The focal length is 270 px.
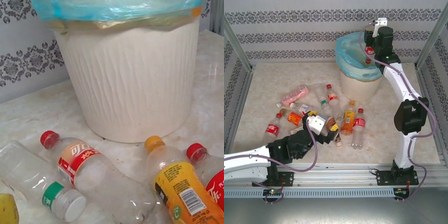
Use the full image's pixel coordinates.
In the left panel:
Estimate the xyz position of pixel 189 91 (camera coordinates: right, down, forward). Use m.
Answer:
(0.142, -0.037, 0.477)

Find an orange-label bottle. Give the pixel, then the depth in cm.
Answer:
(193, 208), 29.7 cm

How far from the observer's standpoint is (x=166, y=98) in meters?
0.434

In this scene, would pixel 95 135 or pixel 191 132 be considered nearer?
pixel 191 132

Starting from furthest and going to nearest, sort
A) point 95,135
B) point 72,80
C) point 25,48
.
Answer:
1. point 25,48
2. point 95,135
3. point 72,80

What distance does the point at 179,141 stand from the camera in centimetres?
46.9

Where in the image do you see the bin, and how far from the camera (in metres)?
(132, 75), 0.395 metres

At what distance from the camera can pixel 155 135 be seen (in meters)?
0.474

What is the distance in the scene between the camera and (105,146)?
1.610 ft

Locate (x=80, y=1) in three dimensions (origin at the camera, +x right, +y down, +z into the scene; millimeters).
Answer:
(-37, -132, 324)

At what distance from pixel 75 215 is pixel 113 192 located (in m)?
0.064

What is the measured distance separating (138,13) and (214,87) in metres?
0.331

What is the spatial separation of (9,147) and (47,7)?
0.716ft

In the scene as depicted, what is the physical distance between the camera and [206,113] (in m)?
0.517

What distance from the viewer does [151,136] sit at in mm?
432

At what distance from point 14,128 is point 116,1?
0.371 metres

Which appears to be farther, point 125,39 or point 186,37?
point 186,37

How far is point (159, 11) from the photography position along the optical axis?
32.8 centimetres

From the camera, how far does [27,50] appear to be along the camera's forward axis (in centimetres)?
64.7
